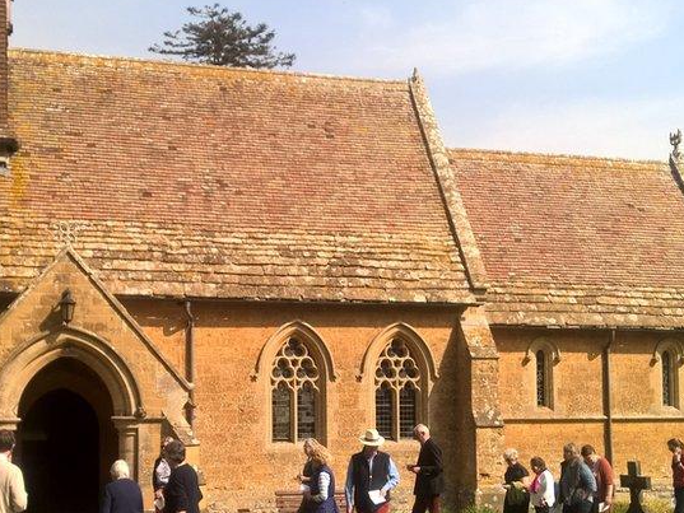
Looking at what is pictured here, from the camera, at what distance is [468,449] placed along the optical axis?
73.8ft

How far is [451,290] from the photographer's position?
75.8 feet

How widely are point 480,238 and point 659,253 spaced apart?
5.60m

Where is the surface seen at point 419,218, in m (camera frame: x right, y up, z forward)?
(1.90, 0.93, 24.84)

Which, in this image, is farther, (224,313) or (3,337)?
(224,313)

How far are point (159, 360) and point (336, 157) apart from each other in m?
9.30

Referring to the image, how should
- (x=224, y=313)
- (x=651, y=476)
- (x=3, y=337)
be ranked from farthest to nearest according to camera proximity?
(x=651, y=476)
(x=224, y=313)
(x=3, y=337)

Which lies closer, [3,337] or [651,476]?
[3,337]

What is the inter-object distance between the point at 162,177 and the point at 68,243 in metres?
5.08

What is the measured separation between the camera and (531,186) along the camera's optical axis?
29048 mm

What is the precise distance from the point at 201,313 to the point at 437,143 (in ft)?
29.2

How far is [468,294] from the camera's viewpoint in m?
23.2

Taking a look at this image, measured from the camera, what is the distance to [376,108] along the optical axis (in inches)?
1086

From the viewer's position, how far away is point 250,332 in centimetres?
2172

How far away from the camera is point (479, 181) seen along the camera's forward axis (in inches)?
1118

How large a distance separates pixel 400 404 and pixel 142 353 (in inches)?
284

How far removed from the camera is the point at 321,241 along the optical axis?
2327 cm

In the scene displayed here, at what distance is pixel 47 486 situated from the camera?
69.5 feet

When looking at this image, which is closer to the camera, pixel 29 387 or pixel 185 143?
pixel 29 387

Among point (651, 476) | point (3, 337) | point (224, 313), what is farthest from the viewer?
point (651, 476)

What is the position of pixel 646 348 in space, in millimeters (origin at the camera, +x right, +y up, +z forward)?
(7901, -2388, 26365)

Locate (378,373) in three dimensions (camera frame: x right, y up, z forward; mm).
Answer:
(842, -2680, 22999)

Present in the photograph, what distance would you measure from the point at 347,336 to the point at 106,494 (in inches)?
434
